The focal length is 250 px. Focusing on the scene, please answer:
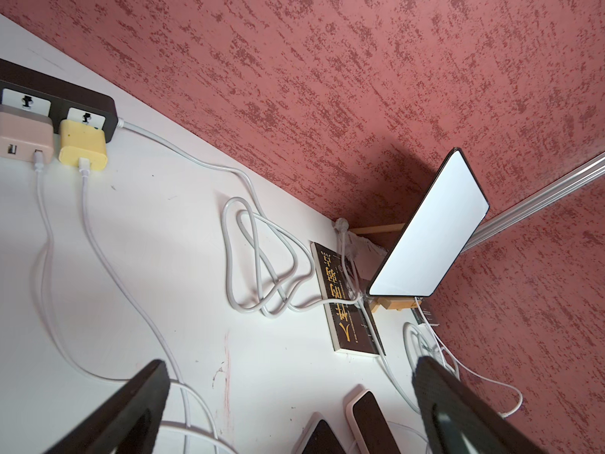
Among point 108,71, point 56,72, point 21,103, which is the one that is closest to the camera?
point 21,103

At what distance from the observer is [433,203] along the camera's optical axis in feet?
1.569

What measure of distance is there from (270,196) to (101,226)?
32.2 centimetres

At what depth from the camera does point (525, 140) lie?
61.2 centimetres

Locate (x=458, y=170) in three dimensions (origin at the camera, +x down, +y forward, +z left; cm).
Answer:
(-9.8, 47.9, -28.4)

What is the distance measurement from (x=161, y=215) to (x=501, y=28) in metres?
0.595

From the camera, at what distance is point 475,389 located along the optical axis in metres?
0.726

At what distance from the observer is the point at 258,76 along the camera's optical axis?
0.423 metres

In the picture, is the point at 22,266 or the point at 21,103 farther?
the point at 21,103

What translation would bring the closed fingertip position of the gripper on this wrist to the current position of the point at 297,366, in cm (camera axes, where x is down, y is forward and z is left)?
(13.0, 25.9, 0.3)

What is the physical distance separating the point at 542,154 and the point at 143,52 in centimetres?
88.3

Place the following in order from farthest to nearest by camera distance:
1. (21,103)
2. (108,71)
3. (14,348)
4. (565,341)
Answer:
(565,341) → (108,71) → (21,103) → (14,348)

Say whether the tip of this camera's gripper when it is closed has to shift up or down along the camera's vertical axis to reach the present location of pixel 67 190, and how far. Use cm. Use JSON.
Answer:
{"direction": "up", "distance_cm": 8.6}

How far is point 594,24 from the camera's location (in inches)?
17.69

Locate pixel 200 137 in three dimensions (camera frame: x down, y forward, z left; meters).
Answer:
(-0.161, 0.479, 0.197)

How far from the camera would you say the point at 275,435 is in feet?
0.925

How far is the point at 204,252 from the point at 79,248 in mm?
134

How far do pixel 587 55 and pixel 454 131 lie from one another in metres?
0.231

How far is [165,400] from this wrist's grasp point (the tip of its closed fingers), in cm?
4.8

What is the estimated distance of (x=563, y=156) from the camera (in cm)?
67.2

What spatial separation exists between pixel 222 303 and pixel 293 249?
0.639 ft

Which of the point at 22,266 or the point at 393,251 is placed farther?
the point at 393,251

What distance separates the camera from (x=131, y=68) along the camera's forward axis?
384mm

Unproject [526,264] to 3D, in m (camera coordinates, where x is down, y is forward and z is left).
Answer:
(0.098, 0.748, -0.630)

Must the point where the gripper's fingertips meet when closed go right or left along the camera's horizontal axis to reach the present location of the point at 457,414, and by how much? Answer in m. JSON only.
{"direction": "right", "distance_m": 0.048}

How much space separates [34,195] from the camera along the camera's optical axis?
23.6cm

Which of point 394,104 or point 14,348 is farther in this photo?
point 394,104
